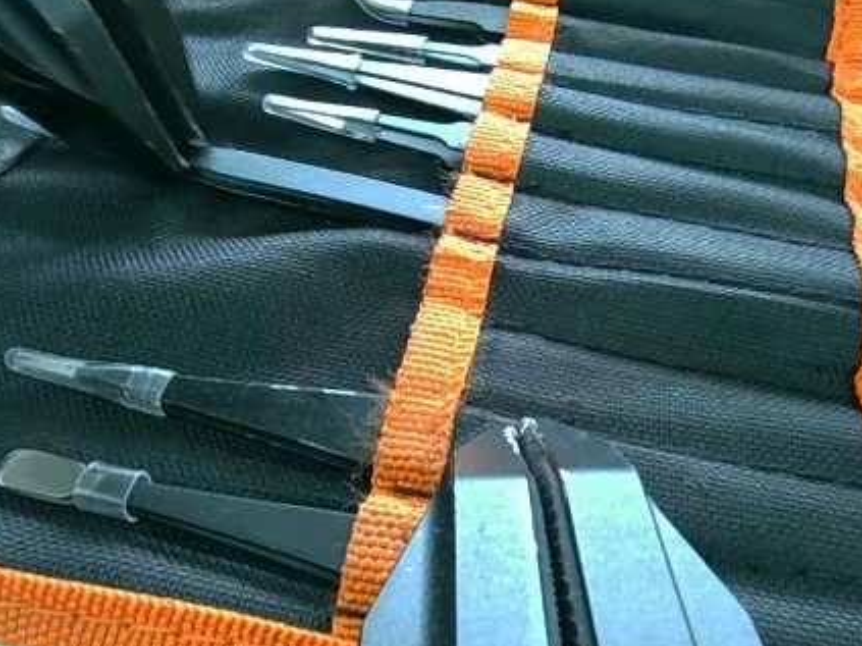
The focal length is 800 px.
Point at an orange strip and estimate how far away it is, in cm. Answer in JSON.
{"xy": [418, 420], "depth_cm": 11.4}
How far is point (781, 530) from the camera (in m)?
0.107
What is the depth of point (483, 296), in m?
0.128
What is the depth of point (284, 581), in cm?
10.4
